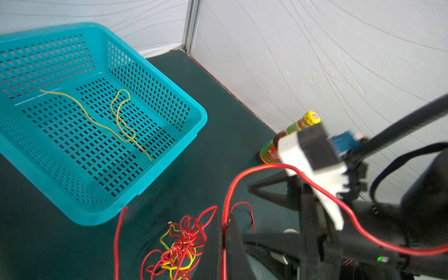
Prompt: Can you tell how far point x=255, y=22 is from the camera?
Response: Approximately 461 mm.

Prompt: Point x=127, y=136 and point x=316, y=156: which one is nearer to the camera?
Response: Point x=316, y=156.

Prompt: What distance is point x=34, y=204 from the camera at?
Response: Approximately 251 mm.

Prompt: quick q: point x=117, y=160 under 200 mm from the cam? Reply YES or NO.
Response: NO.

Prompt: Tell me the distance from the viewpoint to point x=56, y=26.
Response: Approximately 305 mm.

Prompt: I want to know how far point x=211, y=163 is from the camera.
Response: Approximately 405 mm.

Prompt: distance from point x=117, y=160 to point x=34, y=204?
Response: Approximately 127 mm.

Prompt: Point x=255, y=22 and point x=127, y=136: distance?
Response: Approximately 458 mm.

